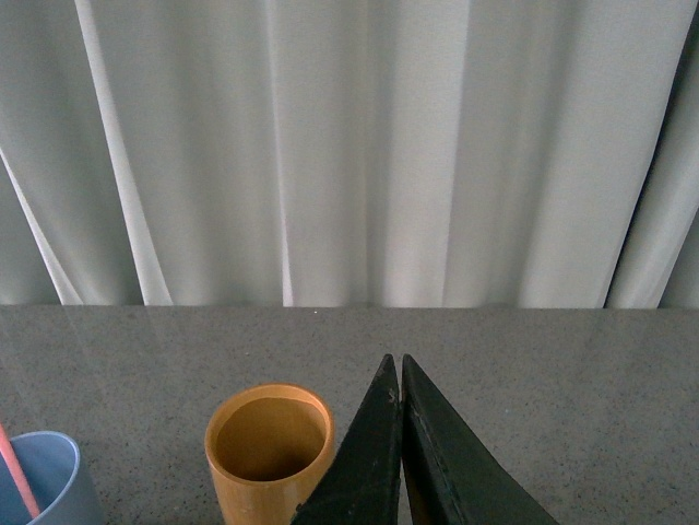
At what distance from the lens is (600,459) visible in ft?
1.298

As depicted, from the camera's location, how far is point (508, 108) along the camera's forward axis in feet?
1.561

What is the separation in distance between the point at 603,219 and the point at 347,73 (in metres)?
0.355

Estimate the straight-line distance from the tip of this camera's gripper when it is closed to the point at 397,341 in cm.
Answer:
45.2

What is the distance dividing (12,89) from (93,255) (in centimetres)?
21.3

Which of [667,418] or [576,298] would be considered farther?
[576,298]

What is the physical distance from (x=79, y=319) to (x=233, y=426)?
16.68 inches

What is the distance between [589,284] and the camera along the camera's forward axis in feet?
1.914

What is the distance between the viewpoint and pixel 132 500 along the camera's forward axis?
36.6 cm

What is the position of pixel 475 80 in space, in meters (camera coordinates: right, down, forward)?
(0.129, -0.193, 0.444)

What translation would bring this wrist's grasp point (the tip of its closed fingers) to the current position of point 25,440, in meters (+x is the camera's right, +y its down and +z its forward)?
(-0.227, 0.094, 0.190)

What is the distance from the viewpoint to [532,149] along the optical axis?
0.510 m

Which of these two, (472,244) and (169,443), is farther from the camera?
(472,244)

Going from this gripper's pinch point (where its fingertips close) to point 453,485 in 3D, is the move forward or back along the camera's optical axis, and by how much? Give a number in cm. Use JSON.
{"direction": "back", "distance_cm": 3.8}

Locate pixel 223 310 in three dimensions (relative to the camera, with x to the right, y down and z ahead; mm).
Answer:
(-177, 59, 606)

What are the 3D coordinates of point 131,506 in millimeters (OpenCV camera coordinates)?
(-184, 201, 362)

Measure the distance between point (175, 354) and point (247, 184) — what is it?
0.230 metres

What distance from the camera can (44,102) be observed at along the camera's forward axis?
485 millimetres

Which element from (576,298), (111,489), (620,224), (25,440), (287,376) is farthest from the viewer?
(576,298)

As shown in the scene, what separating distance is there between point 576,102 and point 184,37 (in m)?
0.425

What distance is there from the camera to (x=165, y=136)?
48.9 centimetres

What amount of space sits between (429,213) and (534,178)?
5.33 inches

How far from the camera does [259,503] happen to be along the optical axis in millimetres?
242

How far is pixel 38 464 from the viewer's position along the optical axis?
0.977ft

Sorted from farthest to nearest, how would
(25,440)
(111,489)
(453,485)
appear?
(111,489) > (25,440) > (453,485)

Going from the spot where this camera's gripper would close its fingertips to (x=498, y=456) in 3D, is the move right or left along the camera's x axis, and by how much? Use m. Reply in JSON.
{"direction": "right", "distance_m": 0.129}
